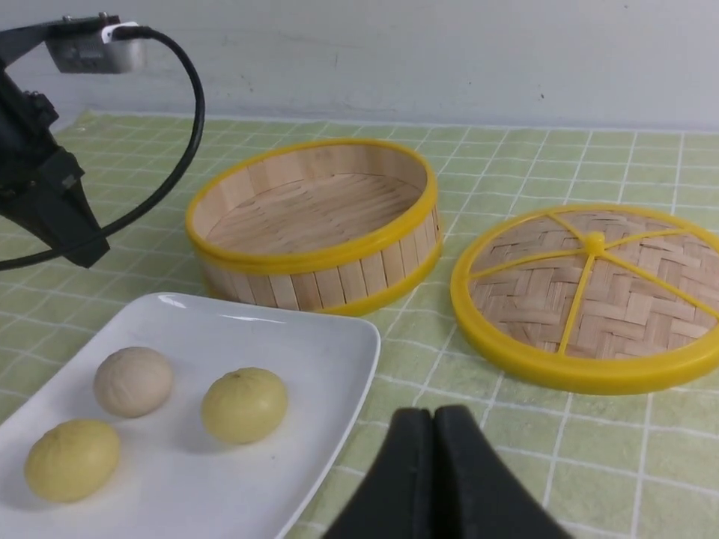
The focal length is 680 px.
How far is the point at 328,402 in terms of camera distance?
0.463m

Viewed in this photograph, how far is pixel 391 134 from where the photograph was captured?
85.1cm

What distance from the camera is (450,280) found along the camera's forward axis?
54.6 cm

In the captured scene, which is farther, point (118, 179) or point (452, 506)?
point (118, 179)

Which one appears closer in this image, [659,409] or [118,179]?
[659,409]

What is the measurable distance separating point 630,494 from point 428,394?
0.145m

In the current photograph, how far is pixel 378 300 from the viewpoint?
0.551m

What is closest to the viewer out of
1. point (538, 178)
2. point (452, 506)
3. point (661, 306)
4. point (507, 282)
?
point (452, 506)

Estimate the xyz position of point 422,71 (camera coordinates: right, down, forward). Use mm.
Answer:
(77, -242, 830)

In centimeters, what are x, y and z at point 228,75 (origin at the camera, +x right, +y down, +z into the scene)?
(-17.8, -26.6, 95.2)

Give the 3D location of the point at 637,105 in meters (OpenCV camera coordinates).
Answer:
(0.311, -0.183, 0.748)

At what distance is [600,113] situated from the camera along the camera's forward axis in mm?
769

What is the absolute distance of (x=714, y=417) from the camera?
1.325 feet

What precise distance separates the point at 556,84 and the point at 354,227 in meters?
0.343

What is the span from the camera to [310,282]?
0.525 m

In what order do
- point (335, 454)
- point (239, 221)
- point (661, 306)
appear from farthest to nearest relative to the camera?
1. point (239, 221)
2. point (661, 306)
3. point (335, 454)

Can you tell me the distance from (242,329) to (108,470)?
149 millimetres

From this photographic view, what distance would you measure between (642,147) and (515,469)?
454 millimetres

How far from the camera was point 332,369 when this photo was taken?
1.599ft

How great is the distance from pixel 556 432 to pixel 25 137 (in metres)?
0.361

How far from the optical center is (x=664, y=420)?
16.12 inches

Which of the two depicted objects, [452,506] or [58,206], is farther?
[58,206]

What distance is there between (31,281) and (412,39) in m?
0.494
